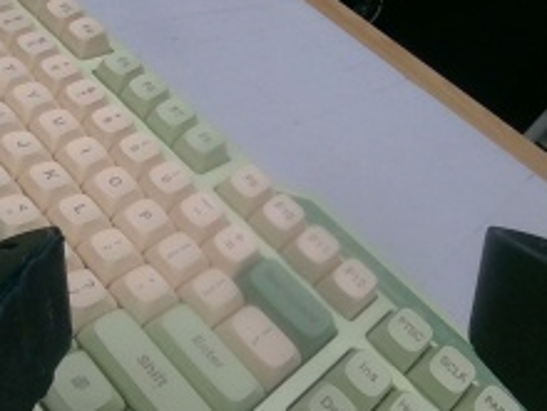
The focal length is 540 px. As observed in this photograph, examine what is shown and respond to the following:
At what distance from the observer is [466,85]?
176.6 cm

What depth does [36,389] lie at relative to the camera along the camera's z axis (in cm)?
7.9

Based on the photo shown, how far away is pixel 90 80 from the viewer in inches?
9.13

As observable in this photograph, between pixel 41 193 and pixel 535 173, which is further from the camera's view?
pixel 535 173

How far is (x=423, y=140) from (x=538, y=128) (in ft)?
4.49

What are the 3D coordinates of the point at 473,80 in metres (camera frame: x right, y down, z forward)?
(0.606, -0.377, 1.734)

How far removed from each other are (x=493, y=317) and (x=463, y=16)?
6.015ft

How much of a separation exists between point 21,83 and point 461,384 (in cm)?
20.8

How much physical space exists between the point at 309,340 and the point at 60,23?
0.19 m

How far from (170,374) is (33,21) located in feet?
0.64

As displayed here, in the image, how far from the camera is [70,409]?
0.14 metres

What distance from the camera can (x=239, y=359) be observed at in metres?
0.17

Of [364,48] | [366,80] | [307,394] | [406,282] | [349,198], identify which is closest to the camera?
[307,394]

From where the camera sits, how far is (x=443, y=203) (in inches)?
13.38

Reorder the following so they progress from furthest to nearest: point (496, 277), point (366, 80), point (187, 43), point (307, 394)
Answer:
point (366, 80)
point (187, 43)
point (307, 394)
point (496, 277)

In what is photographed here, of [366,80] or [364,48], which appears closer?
[366,80]

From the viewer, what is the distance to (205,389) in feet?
0.52

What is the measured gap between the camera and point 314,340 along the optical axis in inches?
7.18

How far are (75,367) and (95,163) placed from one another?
8.5 centimetres

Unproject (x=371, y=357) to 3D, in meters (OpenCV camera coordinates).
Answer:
(0.033, 0.051, 0.183)

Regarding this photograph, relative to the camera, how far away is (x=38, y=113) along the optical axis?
215 mm

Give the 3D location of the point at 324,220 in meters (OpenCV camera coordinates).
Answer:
(0.021, 0.007, 0.231)

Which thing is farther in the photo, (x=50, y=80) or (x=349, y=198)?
(x=349, y=198)
